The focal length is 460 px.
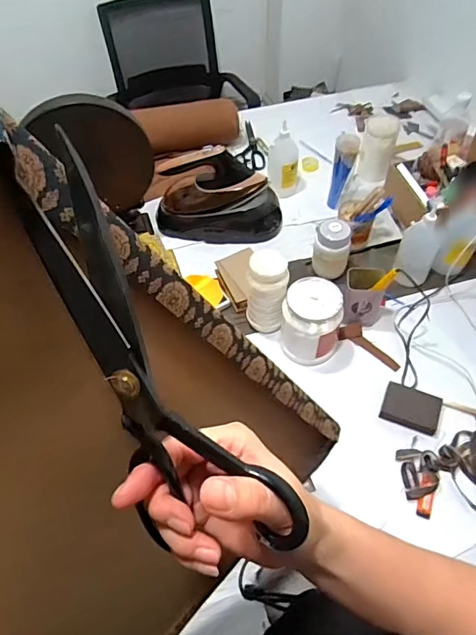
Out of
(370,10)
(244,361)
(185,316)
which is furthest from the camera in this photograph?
(370,10)

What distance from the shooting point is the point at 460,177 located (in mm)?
1060

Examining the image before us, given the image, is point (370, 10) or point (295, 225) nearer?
point (295, 225)

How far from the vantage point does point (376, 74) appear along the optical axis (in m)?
1.785

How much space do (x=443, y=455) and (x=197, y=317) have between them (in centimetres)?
67.3

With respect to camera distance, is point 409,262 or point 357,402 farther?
point 409,262

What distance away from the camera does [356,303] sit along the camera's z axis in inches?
36.38

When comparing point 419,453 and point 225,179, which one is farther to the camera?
point 225,179

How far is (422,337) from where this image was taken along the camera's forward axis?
942 millimetres

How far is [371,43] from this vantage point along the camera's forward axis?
1.789 metres

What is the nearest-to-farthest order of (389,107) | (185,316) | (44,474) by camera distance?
(185,316) → (44,474) → (389,107)

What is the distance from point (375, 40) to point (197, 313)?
6.192 feet

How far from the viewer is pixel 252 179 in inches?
42.16

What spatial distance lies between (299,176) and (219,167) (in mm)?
311

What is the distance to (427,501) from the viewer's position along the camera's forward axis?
74.9 cm

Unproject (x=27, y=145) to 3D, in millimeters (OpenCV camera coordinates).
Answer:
(-89, -73, 196)

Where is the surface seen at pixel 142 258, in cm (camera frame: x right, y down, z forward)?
(-5.2, -3.2, 25.2)

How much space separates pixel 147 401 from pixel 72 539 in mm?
306

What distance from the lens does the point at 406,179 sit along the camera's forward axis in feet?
3.621

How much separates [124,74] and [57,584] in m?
1.931

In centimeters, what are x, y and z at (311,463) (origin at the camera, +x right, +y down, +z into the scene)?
(7.7, 15.2, 48.5)

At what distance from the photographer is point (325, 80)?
80.05 inches

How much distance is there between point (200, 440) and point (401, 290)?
0.902 meters
